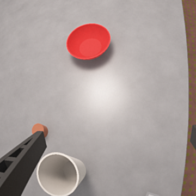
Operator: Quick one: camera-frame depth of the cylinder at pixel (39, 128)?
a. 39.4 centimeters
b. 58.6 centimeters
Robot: a.
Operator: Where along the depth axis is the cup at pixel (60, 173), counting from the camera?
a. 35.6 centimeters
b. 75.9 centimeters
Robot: a.
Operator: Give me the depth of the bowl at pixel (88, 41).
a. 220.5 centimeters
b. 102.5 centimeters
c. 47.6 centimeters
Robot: c.
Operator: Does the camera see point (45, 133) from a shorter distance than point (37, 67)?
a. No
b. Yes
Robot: b.
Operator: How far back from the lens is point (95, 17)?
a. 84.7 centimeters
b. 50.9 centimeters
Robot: b.
